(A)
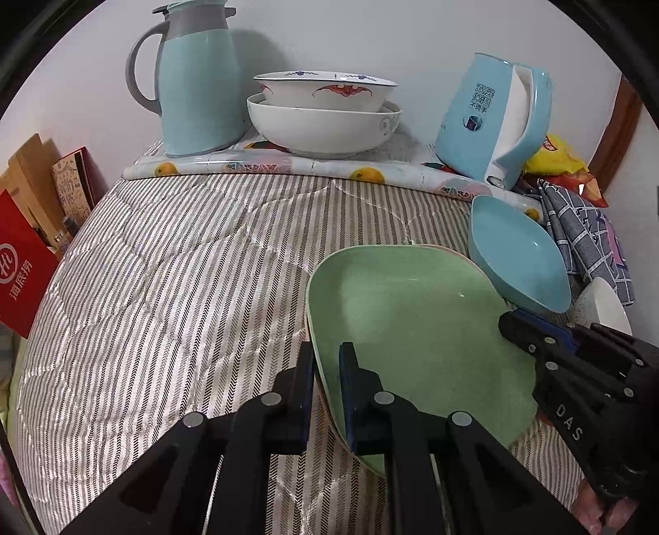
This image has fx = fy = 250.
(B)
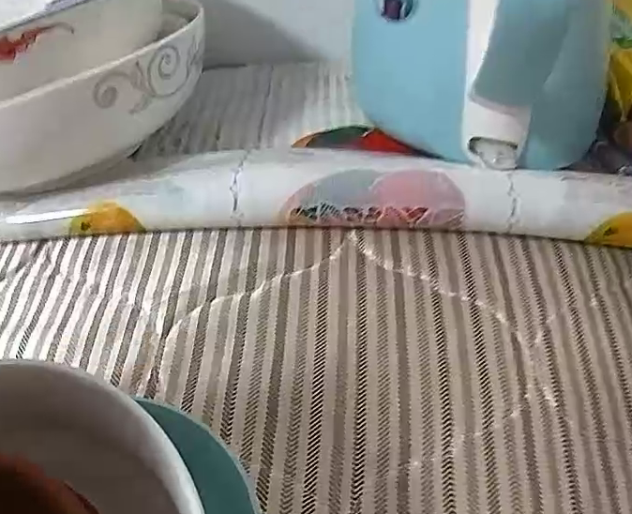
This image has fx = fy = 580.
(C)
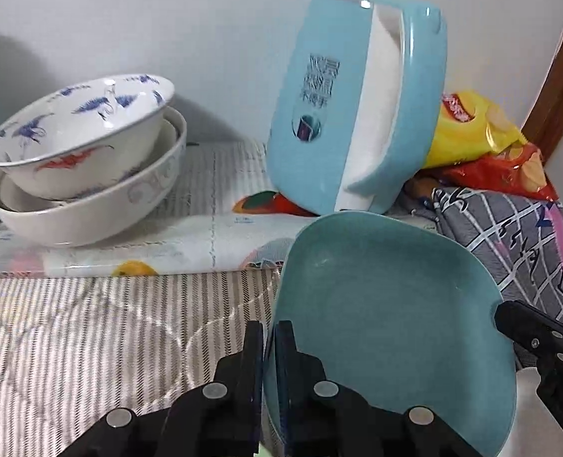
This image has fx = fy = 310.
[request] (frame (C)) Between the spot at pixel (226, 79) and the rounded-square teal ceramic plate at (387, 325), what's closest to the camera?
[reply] The rounded-square teal ceramic plate at (387, 325).
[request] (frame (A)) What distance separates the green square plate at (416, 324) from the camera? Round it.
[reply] Roughly 15 centimeters.
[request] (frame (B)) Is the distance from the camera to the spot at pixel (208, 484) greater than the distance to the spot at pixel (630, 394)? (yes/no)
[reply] No.
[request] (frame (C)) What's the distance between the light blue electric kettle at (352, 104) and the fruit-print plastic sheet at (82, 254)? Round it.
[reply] Roughly 24 centimeters.
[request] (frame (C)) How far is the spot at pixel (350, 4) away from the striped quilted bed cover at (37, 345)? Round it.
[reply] Roughly 35 centimeters.
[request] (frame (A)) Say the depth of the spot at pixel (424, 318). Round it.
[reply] Roughly 16 centimeters.
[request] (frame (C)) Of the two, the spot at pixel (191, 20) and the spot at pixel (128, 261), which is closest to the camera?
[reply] The spot at pixel (128, 261).
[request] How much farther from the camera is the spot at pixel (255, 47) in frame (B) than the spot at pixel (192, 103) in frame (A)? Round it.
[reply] 19 centimeters.
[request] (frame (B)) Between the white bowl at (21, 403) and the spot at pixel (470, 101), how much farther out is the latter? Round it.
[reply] Roughly 14 centimeters.
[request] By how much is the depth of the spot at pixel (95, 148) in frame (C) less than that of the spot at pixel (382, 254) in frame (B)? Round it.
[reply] 9 centimeters.
